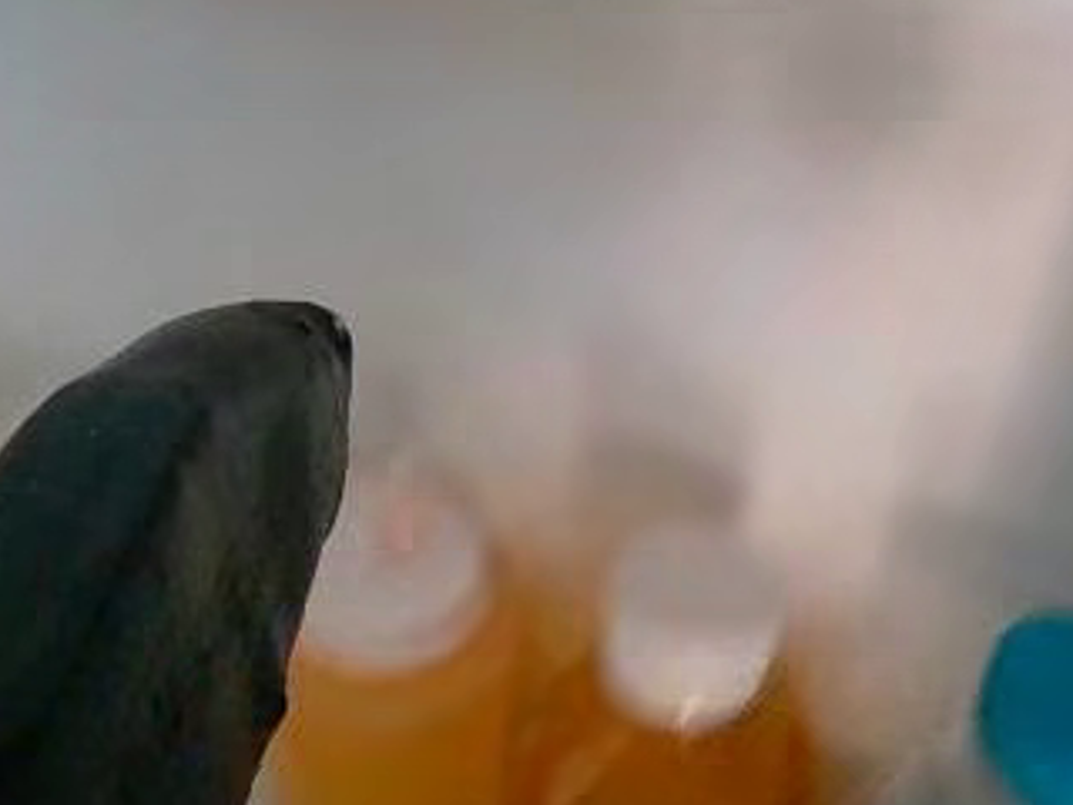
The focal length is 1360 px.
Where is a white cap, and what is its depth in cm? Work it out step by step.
Location: (692, 635)
Opposite edges: (605, 628), (782, 628)
Size in pixels = 782 − 605 = 177 px
Actual size ≈ 2.7 cm
Distance = focal length × actual size / size in pixels = 1360 × 2.7 / 177 = 20.7 cm
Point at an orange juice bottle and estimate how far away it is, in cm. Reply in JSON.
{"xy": [662, 799], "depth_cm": 20.3}
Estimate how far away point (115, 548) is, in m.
0.064
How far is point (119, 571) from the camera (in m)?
0.064
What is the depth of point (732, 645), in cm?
19.4
